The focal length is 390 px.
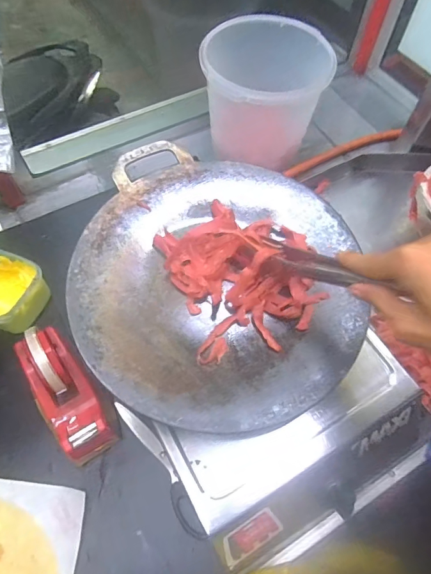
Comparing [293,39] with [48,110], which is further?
[48,110]

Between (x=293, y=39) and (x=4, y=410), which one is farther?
(x=4, y=410)

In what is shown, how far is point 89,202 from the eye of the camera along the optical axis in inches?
28.09

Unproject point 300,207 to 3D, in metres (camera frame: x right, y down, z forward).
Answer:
(0.108, -0.101, 0.497)

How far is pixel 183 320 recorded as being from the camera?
0.45 metres

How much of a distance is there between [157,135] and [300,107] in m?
0.28

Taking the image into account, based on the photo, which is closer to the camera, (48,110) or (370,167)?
(370,167)

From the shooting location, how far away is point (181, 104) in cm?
79.7

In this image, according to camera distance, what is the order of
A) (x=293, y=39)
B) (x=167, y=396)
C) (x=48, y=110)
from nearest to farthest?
(x=167, y=396) < (x=293, y=39) < (x=48, y=110)

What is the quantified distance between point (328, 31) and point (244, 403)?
3.107 ft

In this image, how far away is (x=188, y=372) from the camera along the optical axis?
1.345 feet

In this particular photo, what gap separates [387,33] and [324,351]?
29.54 inches

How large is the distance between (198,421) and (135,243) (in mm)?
224

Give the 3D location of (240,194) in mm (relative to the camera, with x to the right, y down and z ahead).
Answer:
(33, -120, 510)

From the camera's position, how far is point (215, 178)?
0.52 metres

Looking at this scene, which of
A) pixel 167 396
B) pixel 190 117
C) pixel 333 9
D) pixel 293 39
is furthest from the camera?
pixel 333 9

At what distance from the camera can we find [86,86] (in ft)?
4.27

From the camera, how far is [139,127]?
785 millimetres

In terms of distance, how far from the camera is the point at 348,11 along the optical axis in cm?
86.6

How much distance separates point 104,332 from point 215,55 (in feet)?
1.93

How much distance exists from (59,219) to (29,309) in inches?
8.02

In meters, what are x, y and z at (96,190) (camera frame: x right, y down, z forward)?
(-0.219, -0.177, 0.724)

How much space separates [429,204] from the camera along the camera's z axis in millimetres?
511
